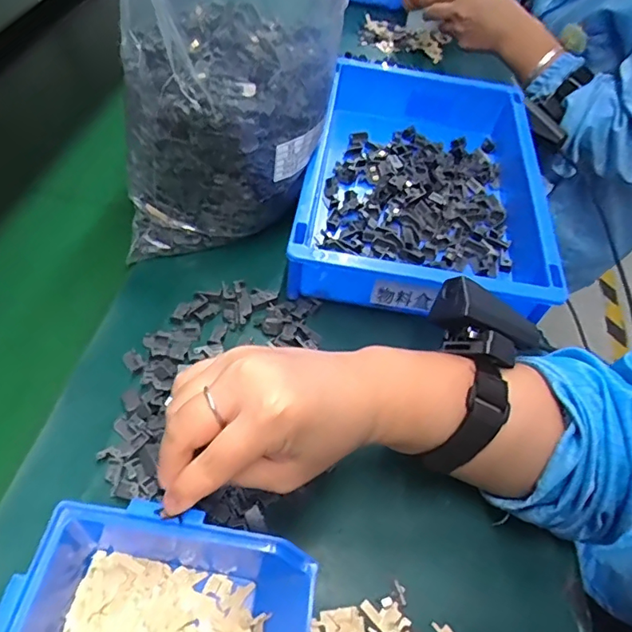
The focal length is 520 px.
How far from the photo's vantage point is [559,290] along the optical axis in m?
0.383

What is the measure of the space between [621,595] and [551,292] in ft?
0.853

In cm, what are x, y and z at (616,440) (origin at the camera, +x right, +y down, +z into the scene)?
(17.2, 7.1, 29.7)

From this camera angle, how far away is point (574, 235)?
0.763 m

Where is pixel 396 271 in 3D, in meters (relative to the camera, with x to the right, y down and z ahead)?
(0.060, -0.033, 0.382)

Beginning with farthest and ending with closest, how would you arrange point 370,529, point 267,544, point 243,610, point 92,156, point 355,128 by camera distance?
point 355,128, point 92,156, point 370,529, point 243,610, point 267,544

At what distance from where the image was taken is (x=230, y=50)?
39.6 centimetres

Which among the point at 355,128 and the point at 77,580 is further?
the point at 355,128

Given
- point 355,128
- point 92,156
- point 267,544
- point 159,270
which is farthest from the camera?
point 355,128

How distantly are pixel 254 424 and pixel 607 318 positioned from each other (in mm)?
1580

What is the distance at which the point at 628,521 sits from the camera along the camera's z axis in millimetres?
304

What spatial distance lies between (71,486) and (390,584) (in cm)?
20.7

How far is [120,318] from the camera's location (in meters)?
0.404

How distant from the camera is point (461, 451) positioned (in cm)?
30.1

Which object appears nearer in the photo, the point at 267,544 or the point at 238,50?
the point at 267,544

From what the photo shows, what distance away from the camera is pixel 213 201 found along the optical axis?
16.17 inches

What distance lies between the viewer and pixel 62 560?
11.39 inches

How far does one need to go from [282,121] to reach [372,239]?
0.138m

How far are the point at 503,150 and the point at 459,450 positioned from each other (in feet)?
1.286

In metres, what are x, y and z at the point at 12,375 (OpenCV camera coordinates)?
(-0.220, 0.043, 0.377)

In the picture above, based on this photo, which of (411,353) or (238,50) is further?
(238,50)

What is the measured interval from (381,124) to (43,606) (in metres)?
0.537

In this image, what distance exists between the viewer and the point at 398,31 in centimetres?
80.4
